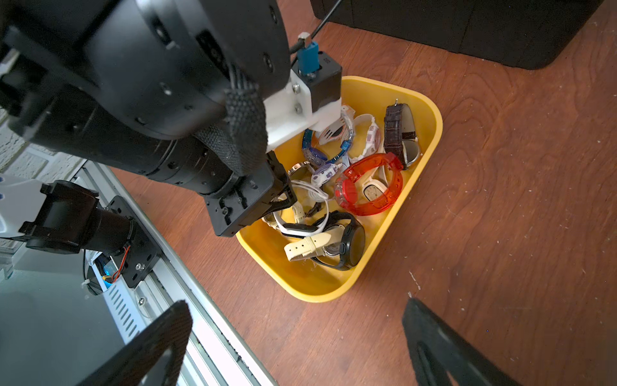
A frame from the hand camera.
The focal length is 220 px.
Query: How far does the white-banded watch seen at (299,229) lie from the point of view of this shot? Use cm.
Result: Maybe 25.6 centimeters.
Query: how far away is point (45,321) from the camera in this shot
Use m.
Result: That's 0.378 meters.
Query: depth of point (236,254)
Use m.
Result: Estimated at 0.320 meters.
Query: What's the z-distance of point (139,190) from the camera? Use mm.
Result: 440 millimeters or so.
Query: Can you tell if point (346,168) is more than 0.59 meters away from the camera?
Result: Nope.
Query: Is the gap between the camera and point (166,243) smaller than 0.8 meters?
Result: Yep.
